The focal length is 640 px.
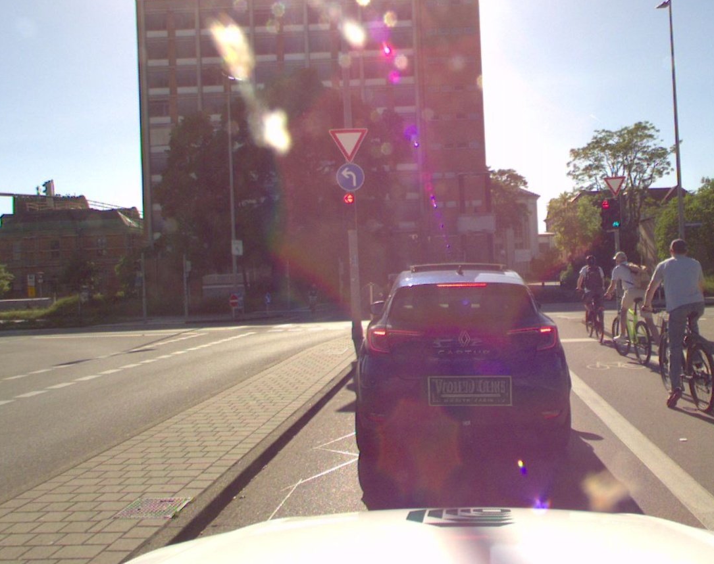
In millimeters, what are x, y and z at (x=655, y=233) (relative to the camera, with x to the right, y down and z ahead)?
(23264, -3691, 46628)

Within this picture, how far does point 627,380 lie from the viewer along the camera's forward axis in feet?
26.8

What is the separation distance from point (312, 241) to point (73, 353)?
36.0 meters

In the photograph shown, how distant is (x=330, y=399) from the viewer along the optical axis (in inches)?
308

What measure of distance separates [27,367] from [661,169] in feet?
213

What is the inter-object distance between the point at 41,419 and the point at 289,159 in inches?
1790

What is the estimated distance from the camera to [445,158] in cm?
7873

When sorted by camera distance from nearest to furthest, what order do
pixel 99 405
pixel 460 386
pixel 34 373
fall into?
pixel 460 386, pixel 99 405, pixel 34 373

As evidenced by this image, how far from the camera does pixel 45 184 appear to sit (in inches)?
1150

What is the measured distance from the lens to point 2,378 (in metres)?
12.8

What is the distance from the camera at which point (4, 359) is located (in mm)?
17018

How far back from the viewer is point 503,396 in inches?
189

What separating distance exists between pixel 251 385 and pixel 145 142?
81210mm

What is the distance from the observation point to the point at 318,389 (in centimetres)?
798

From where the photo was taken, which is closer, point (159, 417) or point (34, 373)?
point (159, 417)

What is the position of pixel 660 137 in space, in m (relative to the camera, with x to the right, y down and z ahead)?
(31.78, -14.88, 62.33)

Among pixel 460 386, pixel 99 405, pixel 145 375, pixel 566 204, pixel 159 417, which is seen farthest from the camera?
pixel 566 204

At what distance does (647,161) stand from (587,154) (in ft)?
29.5

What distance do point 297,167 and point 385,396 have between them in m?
48.2

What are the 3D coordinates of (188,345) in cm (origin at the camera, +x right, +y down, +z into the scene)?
(-410, 157, 1702)

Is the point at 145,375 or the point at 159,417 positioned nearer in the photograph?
the point at 159,417

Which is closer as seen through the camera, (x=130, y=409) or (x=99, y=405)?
(x=130, y=409)

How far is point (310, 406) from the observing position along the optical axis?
703 centimetres
